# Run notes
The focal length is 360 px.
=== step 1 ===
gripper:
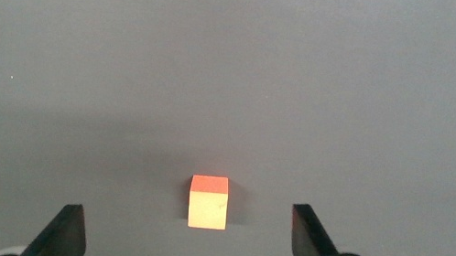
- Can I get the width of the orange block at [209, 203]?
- 6.2 cm
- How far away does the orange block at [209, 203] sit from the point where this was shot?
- 55.9 cm
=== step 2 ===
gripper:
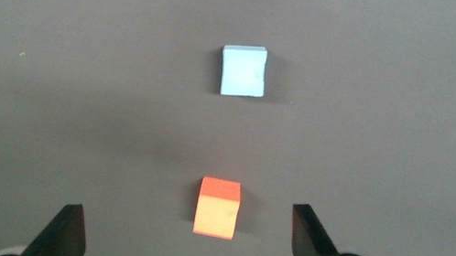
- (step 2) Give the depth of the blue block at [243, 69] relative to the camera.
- 49.4 cm
